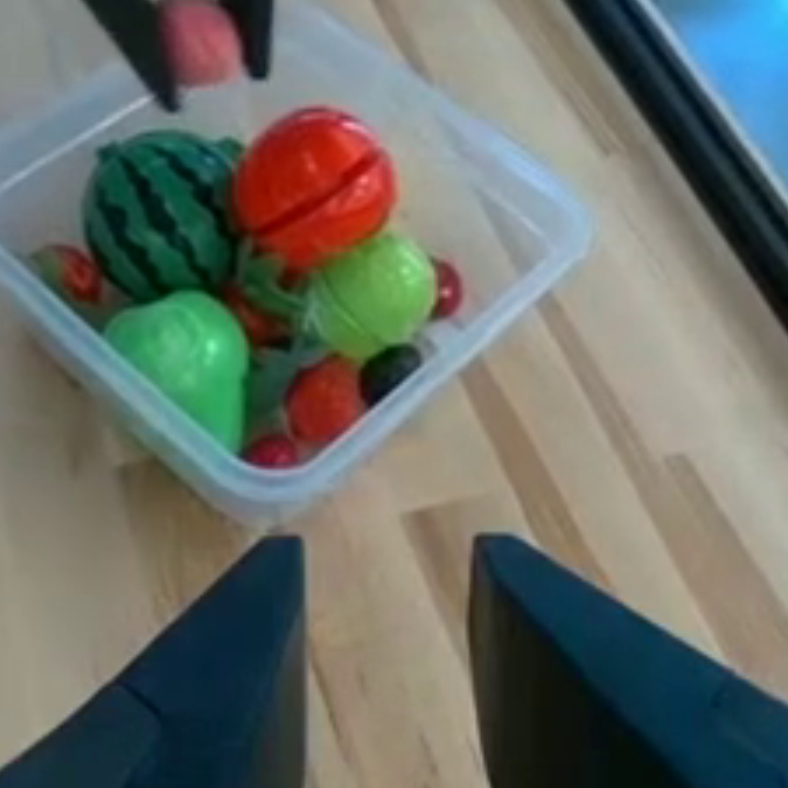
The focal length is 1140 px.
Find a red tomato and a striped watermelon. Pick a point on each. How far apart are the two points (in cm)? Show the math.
Red tomato: pixel (316, 180), depth ≈ 37.4 cm
Striped watermelon: pixel (159, 225), depth ≈ 39.1 cm
Difference in the image plane ≈ 5.5 cm
Depth difference = 39.1 - 37.4 = 1.7 cm
Distance = √(difference in the image plane² + depth difference²) = √(5.5² + 1.7²) = 5.8 cm
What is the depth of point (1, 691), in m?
0.352
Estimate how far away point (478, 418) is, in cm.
43.1
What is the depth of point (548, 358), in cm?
45.1
